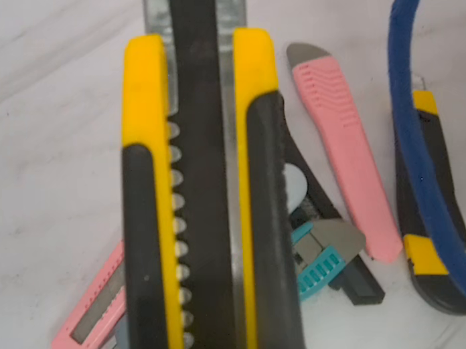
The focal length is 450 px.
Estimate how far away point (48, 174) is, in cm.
31.9
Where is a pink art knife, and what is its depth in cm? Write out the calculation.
Pixel: (315, 71)
Edge pixels: (304, 43), (394, 258)
Apparent span = √((394 - 304)² + (258 - 43)²) = 233 px
Physical span ≈ 15.6 cm
Distance from the camera = focal length · physical span / apparent span = 450 · 15.6 / 233 = 30.1 cm
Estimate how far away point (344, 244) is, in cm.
27.3
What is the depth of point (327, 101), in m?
0.318
